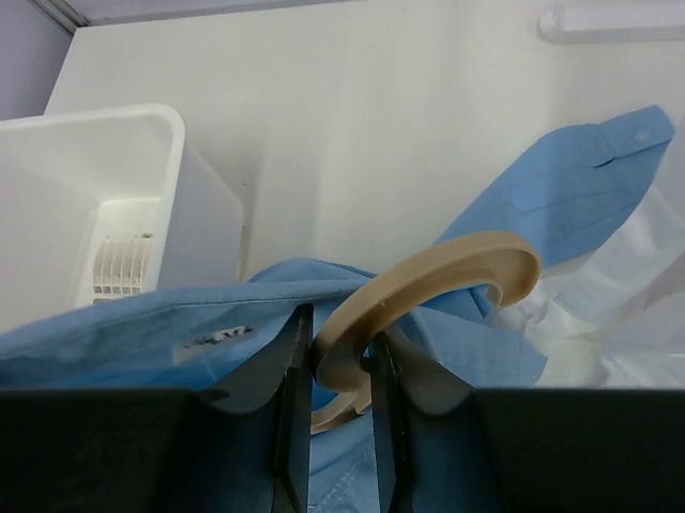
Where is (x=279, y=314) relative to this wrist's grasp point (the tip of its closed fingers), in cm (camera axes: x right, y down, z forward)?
(-3.0, 0.6, 5.1)

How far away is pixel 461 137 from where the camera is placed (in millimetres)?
460

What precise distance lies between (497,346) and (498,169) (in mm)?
187

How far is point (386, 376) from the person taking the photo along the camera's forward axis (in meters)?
0.09

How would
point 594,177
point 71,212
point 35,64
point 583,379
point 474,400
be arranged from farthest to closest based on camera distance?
1. point 35,64
2. point 71,212
3. point 594,177
4. point 583,379
5. point 474,400

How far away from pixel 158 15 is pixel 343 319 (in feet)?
2.44

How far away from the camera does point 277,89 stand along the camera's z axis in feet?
1.80

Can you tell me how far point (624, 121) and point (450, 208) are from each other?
18.9cm

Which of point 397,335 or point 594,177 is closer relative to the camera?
point 397,335

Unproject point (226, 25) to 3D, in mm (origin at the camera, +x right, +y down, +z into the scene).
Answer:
(-177, -347, 610)

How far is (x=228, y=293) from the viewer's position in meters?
0.18

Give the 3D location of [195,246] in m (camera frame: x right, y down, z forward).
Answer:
(-0.136, -0.013, 0.375)

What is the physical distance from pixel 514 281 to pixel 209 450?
0.13m

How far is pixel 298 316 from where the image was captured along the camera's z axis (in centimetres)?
12.9

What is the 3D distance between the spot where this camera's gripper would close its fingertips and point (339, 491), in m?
0.23

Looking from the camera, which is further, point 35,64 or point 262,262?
point 35,64

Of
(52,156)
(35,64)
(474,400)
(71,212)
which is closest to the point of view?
(474,400)

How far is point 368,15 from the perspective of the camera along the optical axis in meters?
0.54

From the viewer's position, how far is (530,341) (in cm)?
37.9

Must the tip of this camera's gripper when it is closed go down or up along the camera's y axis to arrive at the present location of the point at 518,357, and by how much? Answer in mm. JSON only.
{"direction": "down", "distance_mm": 65}

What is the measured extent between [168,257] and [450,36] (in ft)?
1.35

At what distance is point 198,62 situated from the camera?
60.4 cm

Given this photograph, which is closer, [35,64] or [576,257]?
[576,257]

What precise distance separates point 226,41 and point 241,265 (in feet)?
1.14

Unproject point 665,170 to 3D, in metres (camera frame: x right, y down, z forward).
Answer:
(0.135, -0.039, 0.176)

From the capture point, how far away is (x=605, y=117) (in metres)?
0.42

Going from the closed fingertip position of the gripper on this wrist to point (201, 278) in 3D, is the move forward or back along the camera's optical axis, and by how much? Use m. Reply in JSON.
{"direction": "forward", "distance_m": 0.240}
